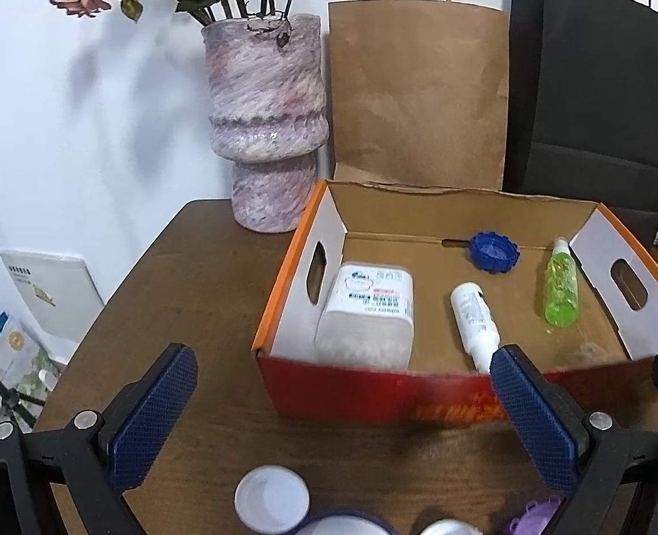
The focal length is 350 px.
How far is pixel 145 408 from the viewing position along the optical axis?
0.241 feet

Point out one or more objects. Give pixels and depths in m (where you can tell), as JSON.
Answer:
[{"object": "box", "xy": [284, 282], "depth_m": 0.218}, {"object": "white lid", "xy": [271, 499], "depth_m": 0.157}, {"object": "table", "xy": [165, 292], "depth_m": 0.318}, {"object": "white tub", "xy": [369, 313], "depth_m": 0.231}, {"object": "purple cap", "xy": [529, 527]}]

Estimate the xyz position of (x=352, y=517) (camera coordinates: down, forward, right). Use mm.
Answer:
(141, 159, 12)

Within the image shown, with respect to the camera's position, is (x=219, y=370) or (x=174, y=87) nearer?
(x=219, y=370)

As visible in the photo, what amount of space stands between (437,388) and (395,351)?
56mm

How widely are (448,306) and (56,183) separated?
70.0 cm

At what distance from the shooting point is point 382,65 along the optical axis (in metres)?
0.322

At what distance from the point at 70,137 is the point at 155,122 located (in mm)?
199

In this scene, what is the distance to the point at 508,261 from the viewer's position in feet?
1.022

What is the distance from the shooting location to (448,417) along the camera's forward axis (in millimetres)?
192

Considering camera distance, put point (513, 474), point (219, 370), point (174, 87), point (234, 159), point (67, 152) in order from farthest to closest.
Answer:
point (67, 152)
point (174, 87)
point (234, 159)
point (219, 370)
point (513, 474)

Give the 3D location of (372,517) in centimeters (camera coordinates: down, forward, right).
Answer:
(14.0, 15.5, 2.2)

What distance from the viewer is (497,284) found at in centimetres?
31.2

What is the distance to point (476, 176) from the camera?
1.182 ft

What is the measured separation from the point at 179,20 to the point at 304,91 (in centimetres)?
23.9

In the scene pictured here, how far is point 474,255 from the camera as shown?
0.328 meters

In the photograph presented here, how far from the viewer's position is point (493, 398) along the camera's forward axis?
0.567 feet

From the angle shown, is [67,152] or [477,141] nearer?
[477,141]
